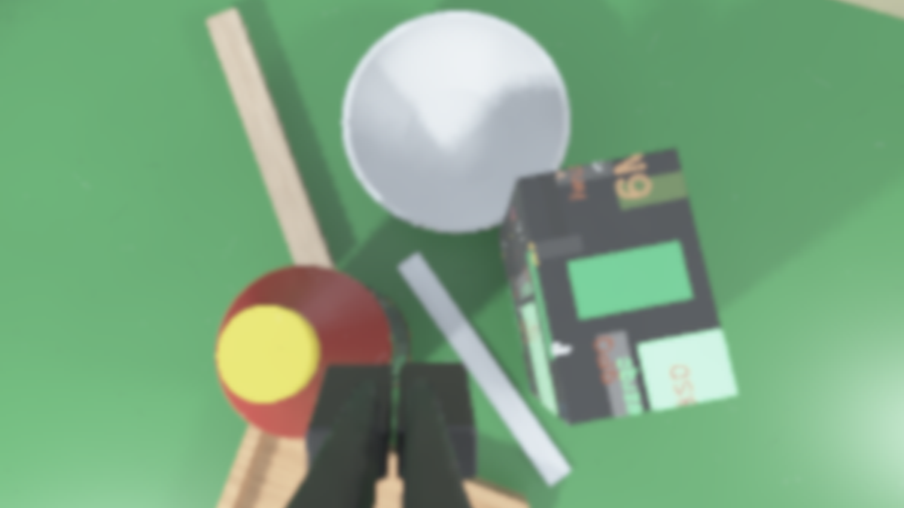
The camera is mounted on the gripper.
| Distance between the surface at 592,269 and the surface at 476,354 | 0.168 metres |
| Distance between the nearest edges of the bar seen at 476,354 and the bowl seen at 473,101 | 0.026 metres |
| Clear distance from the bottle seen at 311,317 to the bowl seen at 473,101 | 0.039 metres |
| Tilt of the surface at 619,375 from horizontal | 0 deg |
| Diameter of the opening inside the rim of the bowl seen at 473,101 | 0.114 metres |
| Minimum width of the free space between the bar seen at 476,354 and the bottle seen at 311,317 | 0.013 metres |
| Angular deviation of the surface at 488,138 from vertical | 90 deg |
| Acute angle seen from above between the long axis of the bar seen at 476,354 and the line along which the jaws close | 56 deg |
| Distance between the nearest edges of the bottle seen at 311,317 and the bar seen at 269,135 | 0.010 metres |
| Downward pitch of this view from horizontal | 84 deg |
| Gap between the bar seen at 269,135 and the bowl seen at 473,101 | 0.037 metres |
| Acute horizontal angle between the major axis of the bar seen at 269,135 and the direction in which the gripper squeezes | 69 deg |
